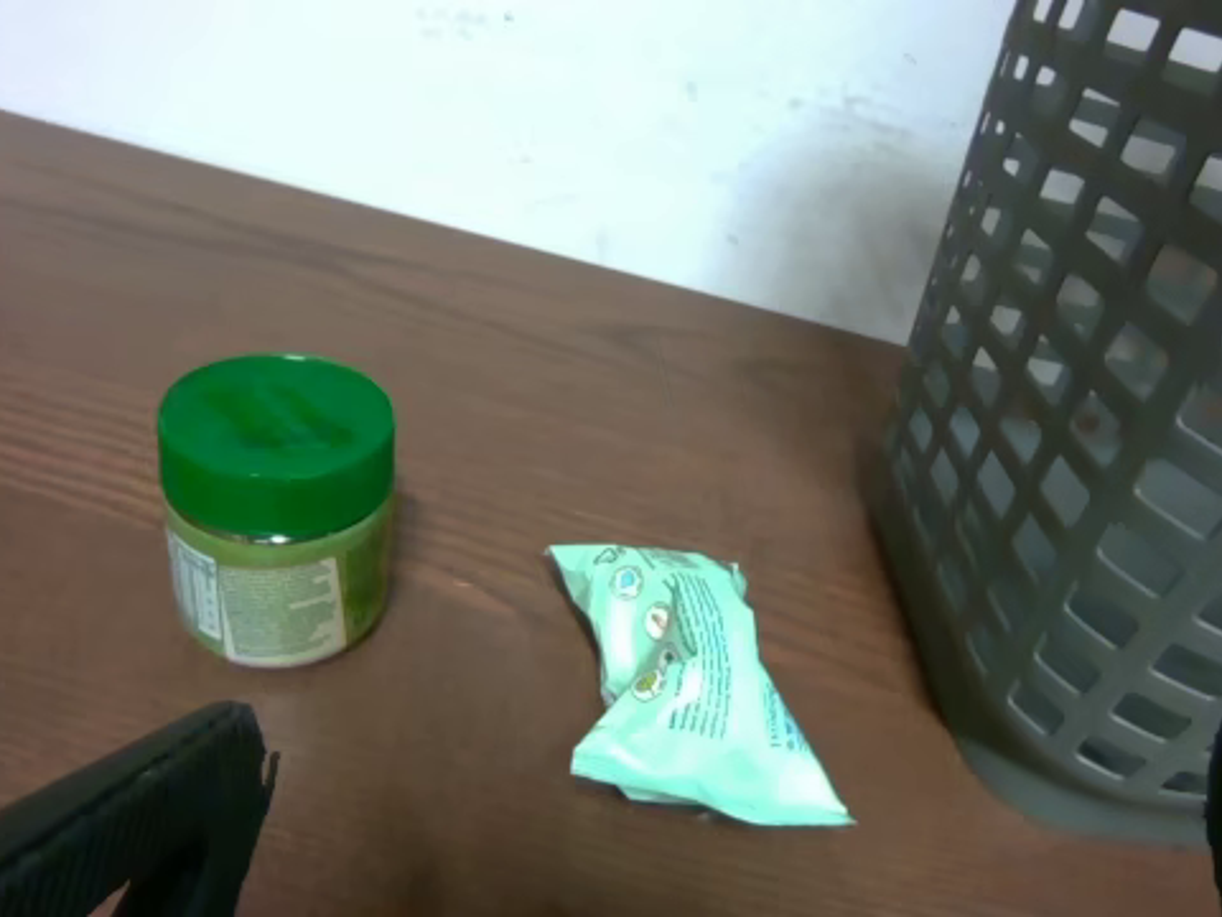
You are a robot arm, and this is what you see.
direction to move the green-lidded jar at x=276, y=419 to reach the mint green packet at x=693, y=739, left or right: right
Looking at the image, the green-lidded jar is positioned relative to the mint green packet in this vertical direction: up.
